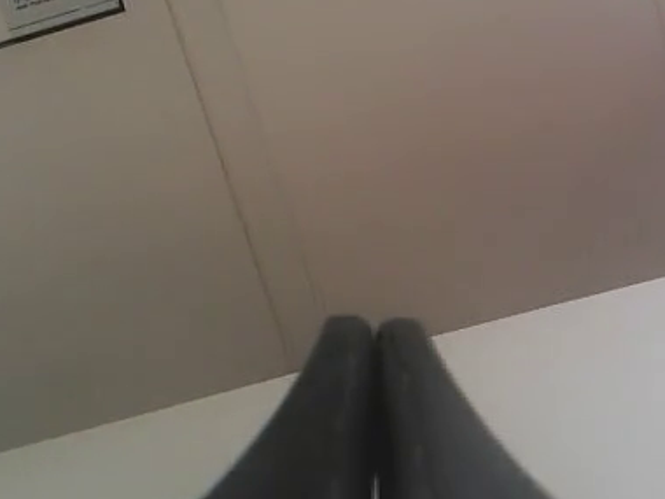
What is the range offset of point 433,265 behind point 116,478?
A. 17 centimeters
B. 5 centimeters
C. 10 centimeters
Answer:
A
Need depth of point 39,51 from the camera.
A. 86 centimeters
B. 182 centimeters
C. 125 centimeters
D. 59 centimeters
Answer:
A
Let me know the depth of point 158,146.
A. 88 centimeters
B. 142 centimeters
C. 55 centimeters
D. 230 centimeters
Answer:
A
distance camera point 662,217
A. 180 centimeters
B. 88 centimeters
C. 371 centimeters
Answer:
B
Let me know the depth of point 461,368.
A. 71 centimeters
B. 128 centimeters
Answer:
A
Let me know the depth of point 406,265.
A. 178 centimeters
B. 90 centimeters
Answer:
B
